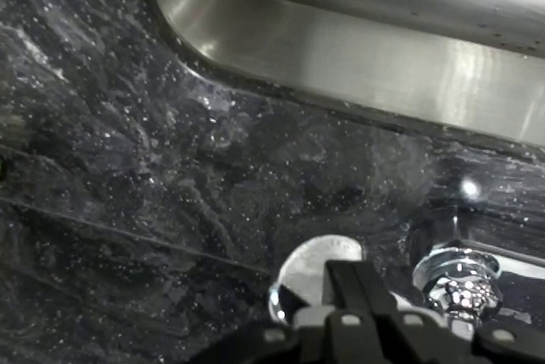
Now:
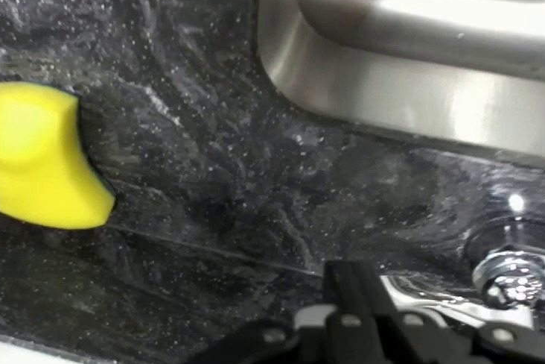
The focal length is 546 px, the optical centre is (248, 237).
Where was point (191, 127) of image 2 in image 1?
[78, 82]
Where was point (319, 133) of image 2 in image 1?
[229, 96]
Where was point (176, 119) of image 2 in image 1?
[58, 72]
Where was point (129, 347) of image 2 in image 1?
[3, 346]
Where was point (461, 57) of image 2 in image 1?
[416, 15]
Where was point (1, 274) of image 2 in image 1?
out of view
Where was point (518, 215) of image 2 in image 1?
[468, 204]
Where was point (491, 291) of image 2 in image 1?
[433, 294]
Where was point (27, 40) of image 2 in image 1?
out of view
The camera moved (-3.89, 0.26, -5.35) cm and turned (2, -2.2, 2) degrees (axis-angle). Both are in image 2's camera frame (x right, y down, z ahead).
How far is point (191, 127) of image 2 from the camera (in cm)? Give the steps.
In image 1: (78, 82)
Lens distortion: small
Corrected for the turn = (78, 82) rotated by (-2, 2.2, -2) degrees = (97, 110)
Parallax in x = 97 - 191 = -94 px
Pixels from centre = 97 - 248 = -151 px
Depth = (focal length * move right - pixels from centre * move ahead) / parallax = (546 * (-3.89) - (-151) * (-5.35)) / (-94) = (-2123.94 - 807.85) / (-94) = -2931.79 / (-94) = 31.2 cm
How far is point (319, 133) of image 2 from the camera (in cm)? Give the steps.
In image 1: (229, 96)
Lens distortion: small
Corrected for the turn = (229, 96) rotated by (-2, 2.2, -2) degrees = (246, 117)
Parallax in x = 246 - 319 = -73 px
Pixels from centre = 246 - 248 = -2 px
Depth = (focal length * move right - pixels from centre * move ahead) / parallax = (546 * (-3.89) - (-2) * (-5.35)) / (-73) = (-2123.94 - 10.7) / (-73) = -2134.64 / (-73) = 29.2 cm
